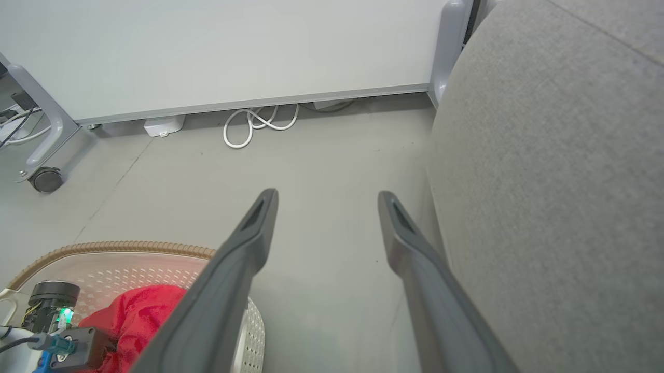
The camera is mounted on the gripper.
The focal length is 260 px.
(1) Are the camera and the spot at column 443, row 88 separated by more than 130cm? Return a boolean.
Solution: False
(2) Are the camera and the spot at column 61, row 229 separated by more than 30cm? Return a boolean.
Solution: True
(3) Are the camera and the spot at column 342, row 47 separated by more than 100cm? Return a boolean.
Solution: False
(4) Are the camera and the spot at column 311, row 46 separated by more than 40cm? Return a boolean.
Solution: True
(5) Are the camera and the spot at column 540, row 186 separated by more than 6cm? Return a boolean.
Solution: True
